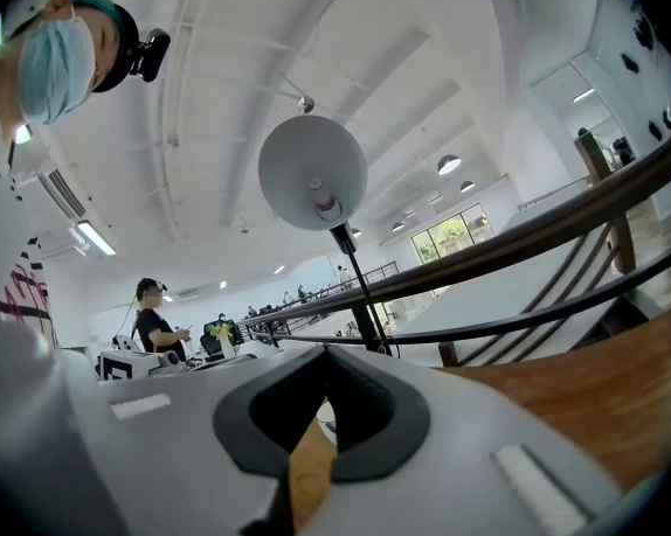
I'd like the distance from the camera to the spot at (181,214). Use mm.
3223
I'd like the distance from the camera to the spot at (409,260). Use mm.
7509
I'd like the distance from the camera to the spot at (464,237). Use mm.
6704
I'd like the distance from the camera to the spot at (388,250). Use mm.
7409
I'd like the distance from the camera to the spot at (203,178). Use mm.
2738
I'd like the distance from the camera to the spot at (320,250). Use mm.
6641
